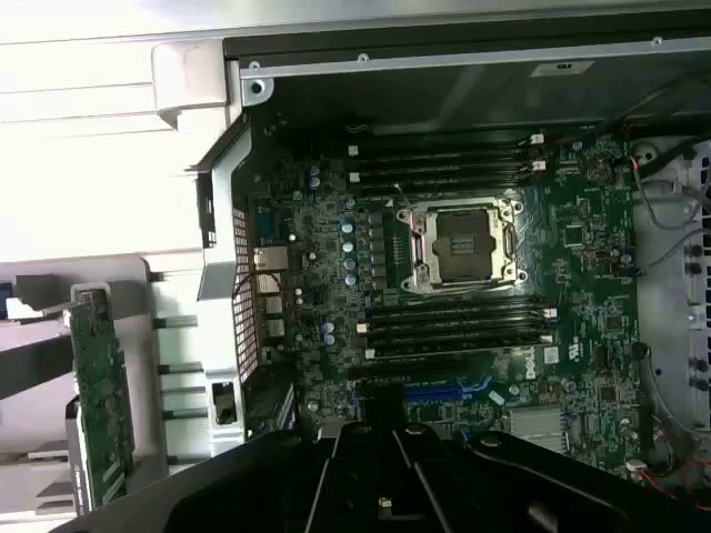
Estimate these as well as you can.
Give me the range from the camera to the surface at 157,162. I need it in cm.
36.2 centimeters
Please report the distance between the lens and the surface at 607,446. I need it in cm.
35.9 centimeters
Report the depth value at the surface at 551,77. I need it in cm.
25.2 centimeters
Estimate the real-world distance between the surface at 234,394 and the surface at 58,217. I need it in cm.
27.2 centimeters
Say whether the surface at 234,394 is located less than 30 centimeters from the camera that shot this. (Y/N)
Y
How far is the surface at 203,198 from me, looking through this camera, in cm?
21.6 centimeters
